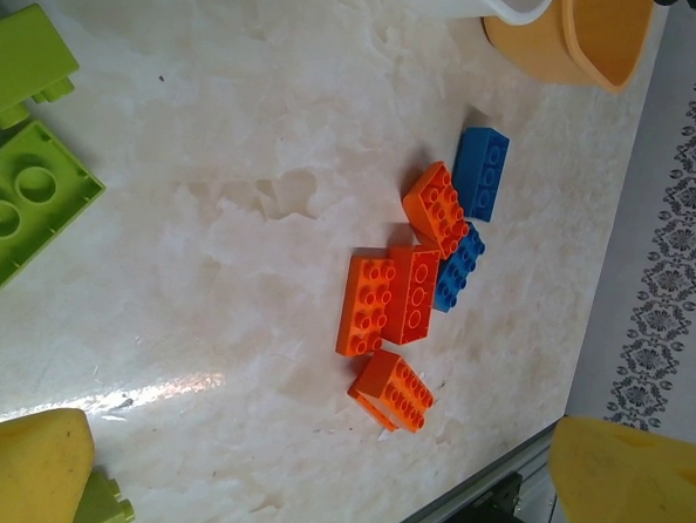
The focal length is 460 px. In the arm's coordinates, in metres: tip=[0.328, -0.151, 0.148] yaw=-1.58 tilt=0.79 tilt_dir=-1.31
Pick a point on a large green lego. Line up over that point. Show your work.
Large green lego: pixel (12, 205)
Where the gripper would land: (92, 288)
Error right in the image ≈ -0.025 m
Error up in the image ≈ 0.037 m
Image right, in the arm's axes = (cos(yaw), sin(yaw)) = (cos(-1.58), sin(-1.58)) = (-0.009, -1.000)
Image up, in the arm's axes = (-sin(yaw), cos(yaw)) = (1.000, -0.009)
Move = error right × image right + error up × image up = -0.025 × (-0.009, -1.000) + 0.037 × (1.000, -0.009) = (0.037, 0.025) m
Target = tip + move = (0.328, -0.151) + (0.037, 0.025) = (0.365, -0.126) m
Distance to move = √(0.037² + 0.025²) = 0.045 m
Lined up before the move (within 0.02 m)? 0.045 ≥ 0.02, so no
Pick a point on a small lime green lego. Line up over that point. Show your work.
Small lime green lego: pixel (103, 518)
Where the gripper would land: (92, 288)
Error right in the image ≈ -0.015 m (measured parallel to the ground, though from here the point appears right of the landing spot)
Error up in the image ≈ -0.087 m
Image right, in the arm's axes = (cos(yaw), sin(yaw)) = (cos(-1.58), sin(-1.58)) = (-0.009, -1.000)
Image up, in the arm's axes = (-sin(yaw), cos(yaw)) = (1.000, -0.009)
Move = error right × image right + error up × image up = -0.015 × (-0.009, -1.000) + (-0.087) × (1.000, -0.009) = (-0.087, 0.016) m
Target = tip + move = (0.328, -0.151) + (-0.087, 0.016) = (0.241, -0.135) m
Distance to move = √((-0.087)² + 0.016²) = 0.088 m
Lined up before the move (within 0.02 m)? 0.088 ≥ 0.02, so no
